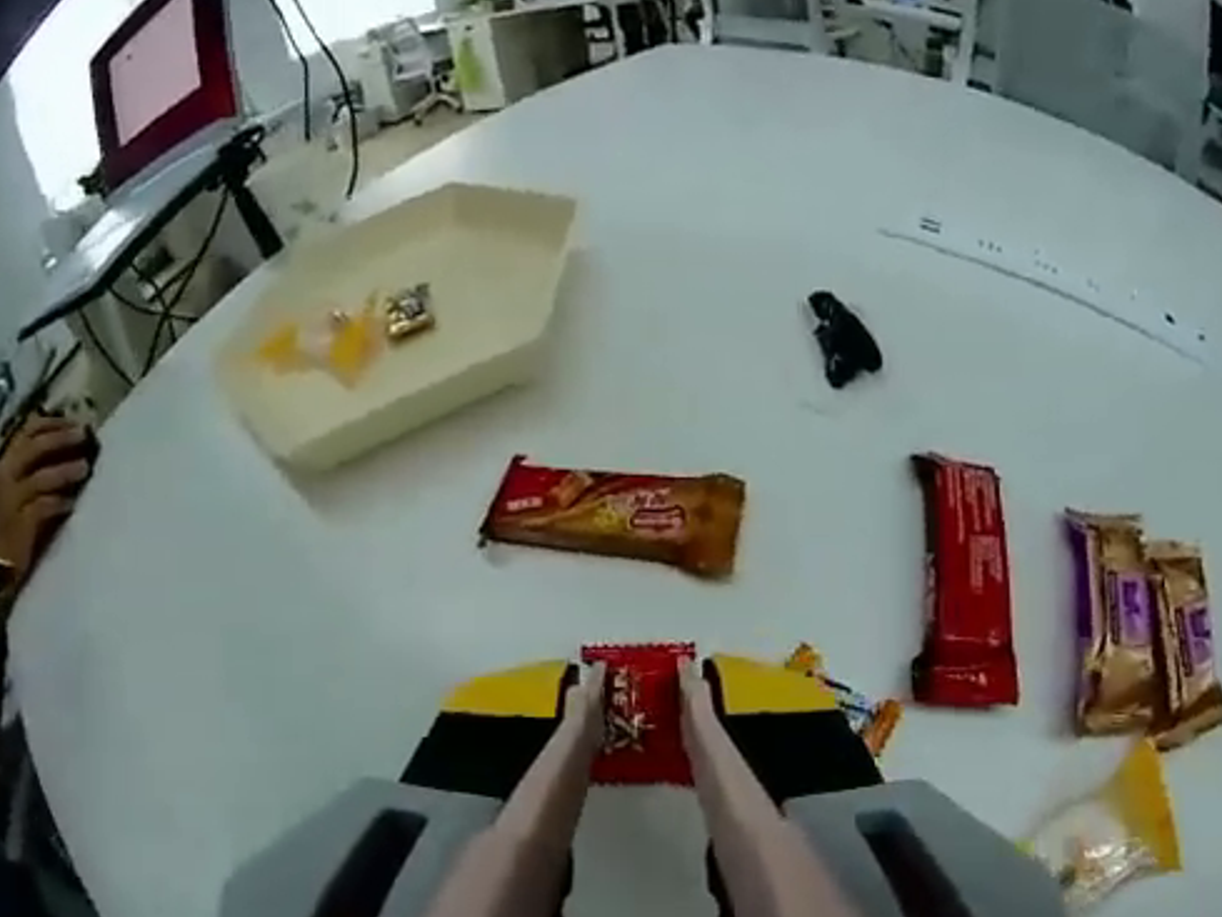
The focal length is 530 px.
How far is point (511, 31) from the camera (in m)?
2.88
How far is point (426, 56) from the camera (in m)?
3.17
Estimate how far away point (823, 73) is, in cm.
58.8
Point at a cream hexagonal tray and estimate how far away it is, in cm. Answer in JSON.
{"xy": [488, 248], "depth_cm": 29.8}
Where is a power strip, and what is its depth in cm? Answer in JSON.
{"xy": [1025, 266], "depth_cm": 26.1}
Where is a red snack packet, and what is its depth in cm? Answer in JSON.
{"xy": [965, 665], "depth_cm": 12.2}
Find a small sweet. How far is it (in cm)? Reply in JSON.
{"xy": [665, 520], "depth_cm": 16.4}
